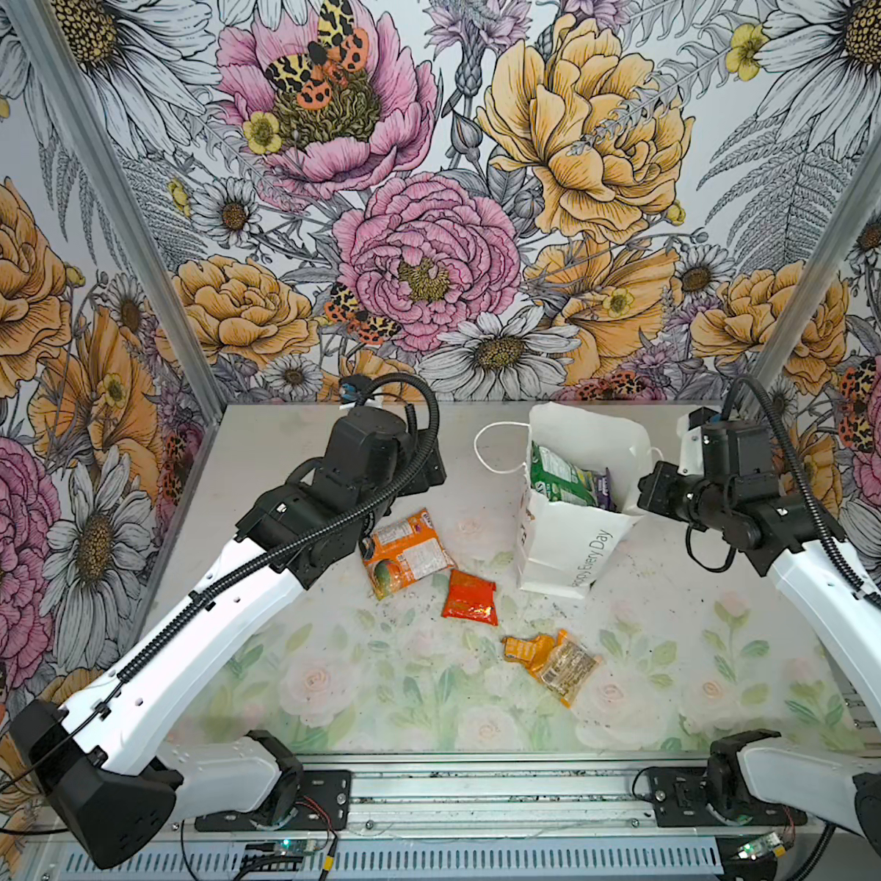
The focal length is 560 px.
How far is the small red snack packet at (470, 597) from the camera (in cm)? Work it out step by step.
Actual size: about 9.2 cm
Edge pixels: (443, 593), (498, 601)
Size in pixels = sqrt((498 - 443)^2 + (601 - 593)^2) = 56 px
Depth = focal length * actual size / size in pixels = 560 * 9.2 / 56 = 92.0 cm
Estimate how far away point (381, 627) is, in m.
0.91
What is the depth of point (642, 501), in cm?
71.4
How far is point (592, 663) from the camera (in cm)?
85.3
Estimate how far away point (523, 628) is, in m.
0.91
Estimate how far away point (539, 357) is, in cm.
117.7
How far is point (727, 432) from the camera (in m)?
0.59
